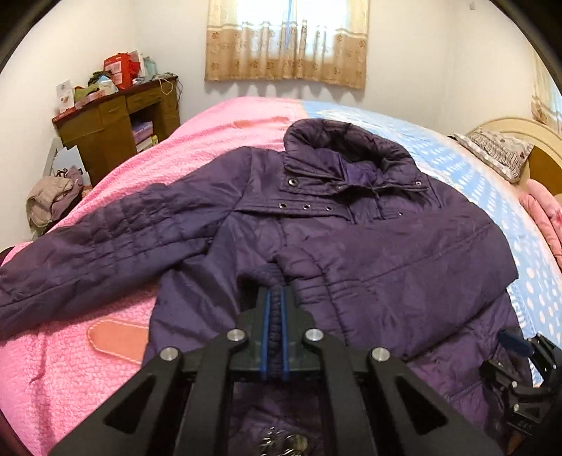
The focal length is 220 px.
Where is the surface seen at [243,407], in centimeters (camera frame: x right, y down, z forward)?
(-2.0, 10.5, 10.5)

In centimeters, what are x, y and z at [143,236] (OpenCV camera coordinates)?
(-12.6, -0.3, 18.2)

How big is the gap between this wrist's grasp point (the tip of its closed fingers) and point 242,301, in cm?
3.2

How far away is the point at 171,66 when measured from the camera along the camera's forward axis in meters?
1.429

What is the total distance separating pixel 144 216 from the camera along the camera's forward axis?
19.3cm

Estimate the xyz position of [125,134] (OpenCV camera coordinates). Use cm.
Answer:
(-104.8, -73.7, 112.6)

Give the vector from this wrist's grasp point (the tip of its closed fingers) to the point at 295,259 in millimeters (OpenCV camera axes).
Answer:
(13, -22, 5)

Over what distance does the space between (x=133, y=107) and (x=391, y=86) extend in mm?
2194

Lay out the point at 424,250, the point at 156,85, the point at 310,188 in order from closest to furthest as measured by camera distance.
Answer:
the point at 424,250, the point at 310,188, the point at 156,85

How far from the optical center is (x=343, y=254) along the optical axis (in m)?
0.139

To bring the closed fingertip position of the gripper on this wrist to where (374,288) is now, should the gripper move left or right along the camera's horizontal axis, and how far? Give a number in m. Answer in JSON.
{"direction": "right", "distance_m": 0.063}

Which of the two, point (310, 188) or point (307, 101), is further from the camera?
point (307, 101)

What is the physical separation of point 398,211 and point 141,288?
312 millimetres

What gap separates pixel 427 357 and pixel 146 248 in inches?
10.24

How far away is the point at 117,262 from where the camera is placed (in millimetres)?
160

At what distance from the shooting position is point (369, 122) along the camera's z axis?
738mm

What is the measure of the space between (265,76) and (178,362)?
6.736 ft

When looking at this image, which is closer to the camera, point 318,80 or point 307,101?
point 307,101

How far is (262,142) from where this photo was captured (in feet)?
1.417

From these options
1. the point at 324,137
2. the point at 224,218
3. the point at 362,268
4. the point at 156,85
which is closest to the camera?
the point at 362,268

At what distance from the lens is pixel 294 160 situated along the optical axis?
289 mm

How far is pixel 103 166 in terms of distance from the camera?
1.072 m

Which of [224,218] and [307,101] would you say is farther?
[307,101]

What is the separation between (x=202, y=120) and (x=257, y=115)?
181 millimetres

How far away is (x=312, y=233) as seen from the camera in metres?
0.219

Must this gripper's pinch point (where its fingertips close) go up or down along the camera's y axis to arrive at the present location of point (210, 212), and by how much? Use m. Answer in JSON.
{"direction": "up", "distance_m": 0.062}

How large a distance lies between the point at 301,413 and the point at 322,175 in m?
0.268
